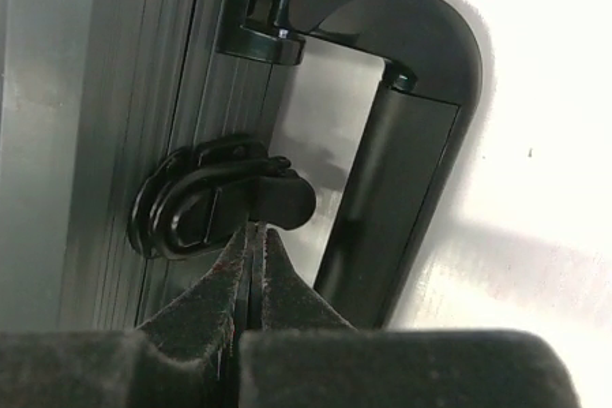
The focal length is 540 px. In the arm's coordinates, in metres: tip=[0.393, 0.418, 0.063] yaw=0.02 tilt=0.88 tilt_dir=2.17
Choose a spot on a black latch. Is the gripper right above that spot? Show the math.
Black latch: pixel (217, 186)
Where the gripper would land: (347, 201)
Error right in the picture ~ -0.016 m
Error up in the picture ~ 0.013 m
Picture right, in the arm's axes = (cos(yaw), sin(yaw)) = (cos(0.02), sin(0.02)) = (1.000, 0.020)
Picture up, in the arm's axes = (-sin(yaw), cos(yaw)) = (-0.020, 1.000)
Move = error right * picture right + error up * picture up = -0.016 * (1.000, 0.020) + 0.013 * (-0.020, 1.000) = (-0.016, 0.013) m
Goal = tip + move = (0.393, 0.418) + (-0.016, 0.013) = (0.377, 0.431) m
Length of the move = sqrt((-0.016)**2 + 0.013**2) = 0.021 m
Lined up (within 0.02 m)? 0.021 >= 0.02, so no
